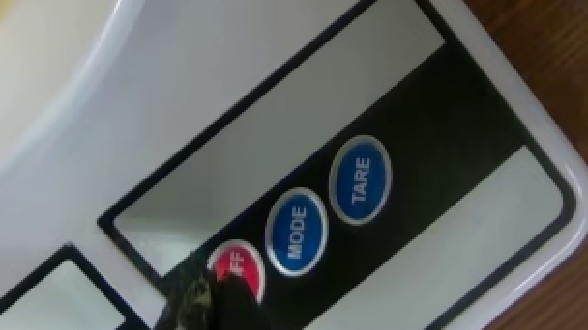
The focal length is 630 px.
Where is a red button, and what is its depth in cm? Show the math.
Location: (235, 259)
Edges: (215, 251), (264, 278)
Span in the image = sqrt((264 - 215)^2 + (278 - 251)^2) = 56 px
Actual span: about 1.0 cm
Distance = focal length * actual span / span in the image = 630 * 1.0 / 56 = 11.2 cm
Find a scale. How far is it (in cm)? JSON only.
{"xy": [312, 143], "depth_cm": 11.0}
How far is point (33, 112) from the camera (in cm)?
9.7
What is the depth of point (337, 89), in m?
0.109
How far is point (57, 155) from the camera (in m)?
0.107
